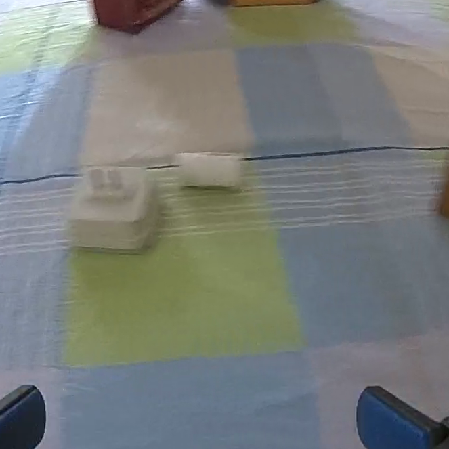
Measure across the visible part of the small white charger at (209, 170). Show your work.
True size ≈ 4.9 cm
Edges: (177, 170), (243, 172)
Size in the image = √((243 − 177)² + (172 − 170)²) = 66 px
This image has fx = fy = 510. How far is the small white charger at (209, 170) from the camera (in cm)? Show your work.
Distance from the camera = focal length × true size / size in the image = 510 × 4.9 / 66 = 37.9 cm
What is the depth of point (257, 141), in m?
0.410
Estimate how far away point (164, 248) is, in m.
0.349
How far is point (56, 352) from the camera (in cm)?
30.3
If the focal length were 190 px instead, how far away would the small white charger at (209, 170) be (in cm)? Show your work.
Distance from the camera = focal length × true size / size in the image = 190 × 4.9 / 66 = 14.1 cm
